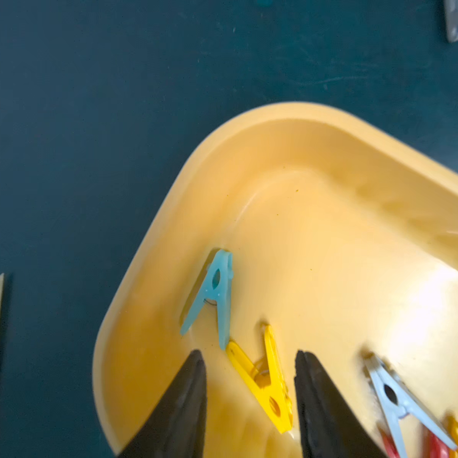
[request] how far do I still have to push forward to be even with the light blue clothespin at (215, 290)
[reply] approx. 0.060 meters
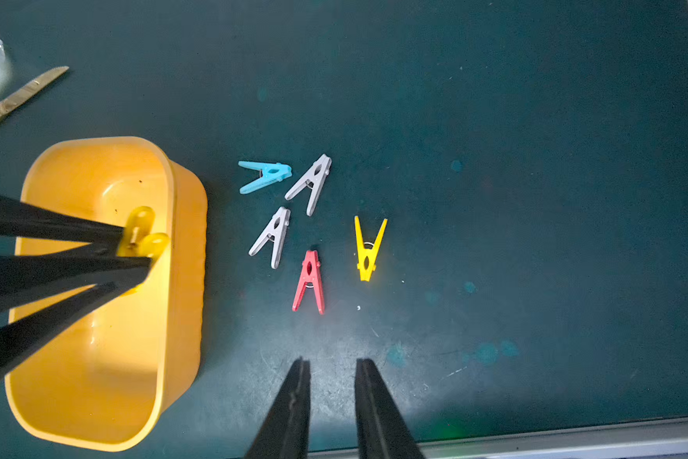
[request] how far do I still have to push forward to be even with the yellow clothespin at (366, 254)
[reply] approx. 0.154 meters
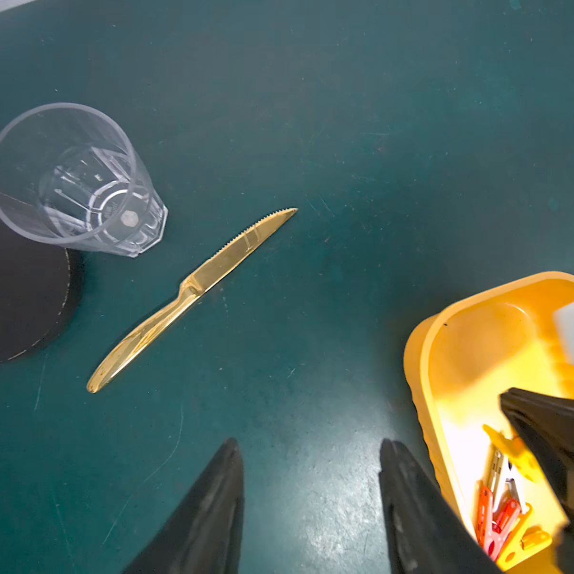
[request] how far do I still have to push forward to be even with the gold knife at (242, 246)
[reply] approx. 0.206 meters
